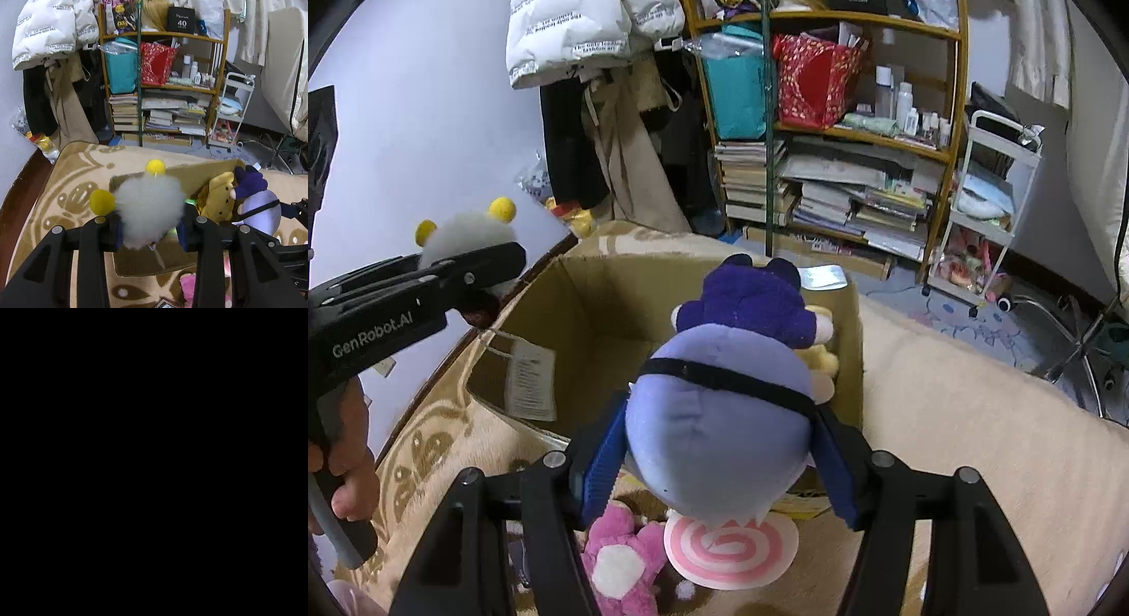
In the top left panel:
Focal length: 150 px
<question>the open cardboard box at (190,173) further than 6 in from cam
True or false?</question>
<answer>true</answer>
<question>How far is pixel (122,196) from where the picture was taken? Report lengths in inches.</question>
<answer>3.6 in</answer>
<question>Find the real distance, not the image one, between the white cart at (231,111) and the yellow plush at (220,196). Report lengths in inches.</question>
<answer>29.8 in</answer>
